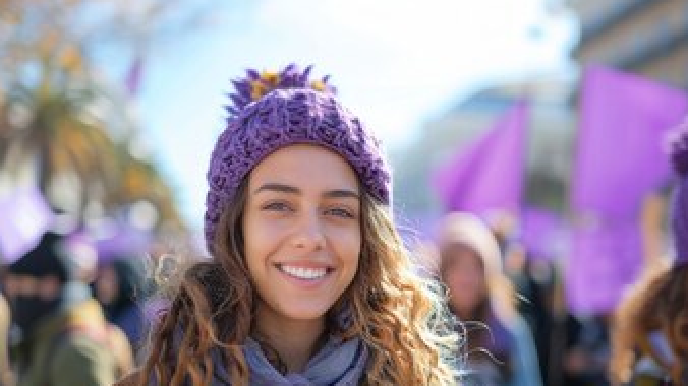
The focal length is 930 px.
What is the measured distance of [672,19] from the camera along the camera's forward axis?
3996cm

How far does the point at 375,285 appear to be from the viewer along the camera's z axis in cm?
203

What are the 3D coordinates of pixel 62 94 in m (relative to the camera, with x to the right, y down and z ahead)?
(-8.27, -2.88, 27.59)

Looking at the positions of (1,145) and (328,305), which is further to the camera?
(1,145)

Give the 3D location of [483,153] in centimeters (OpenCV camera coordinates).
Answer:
(140, -40, 934)

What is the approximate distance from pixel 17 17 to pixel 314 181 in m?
8.51

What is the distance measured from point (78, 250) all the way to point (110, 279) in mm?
1458

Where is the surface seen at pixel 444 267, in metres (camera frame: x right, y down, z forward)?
(0.48, 0.35, 4.35)

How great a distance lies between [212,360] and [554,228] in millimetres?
13032

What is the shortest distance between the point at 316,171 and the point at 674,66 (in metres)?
43.1

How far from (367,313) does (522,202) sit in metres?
7.23

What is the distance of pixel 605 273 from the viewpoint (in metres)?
7.80

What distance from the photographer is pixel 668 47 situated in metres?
41.4

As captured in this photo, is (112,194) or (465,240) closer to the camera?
(465,240)

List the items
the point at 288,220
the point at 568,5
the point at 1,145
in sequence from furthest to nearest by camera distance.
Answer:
the point at 1,145, the point at 568,5, the point at 288,220

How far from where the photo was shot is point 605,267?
777 cm

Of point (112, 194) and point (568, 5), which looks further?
point (112, 194)

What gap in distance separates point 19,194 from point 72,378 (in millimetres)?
4099

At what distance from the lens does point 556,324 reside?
733 centimetres

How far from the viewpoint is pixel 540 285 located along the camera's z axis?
26.8 ft

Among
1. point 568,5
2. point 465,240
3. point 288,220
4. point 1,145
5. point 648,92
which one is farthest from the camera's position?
point 1,145

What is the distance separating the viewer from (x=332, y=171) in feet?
6.35

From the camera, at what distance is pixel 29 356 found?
431 centimetres
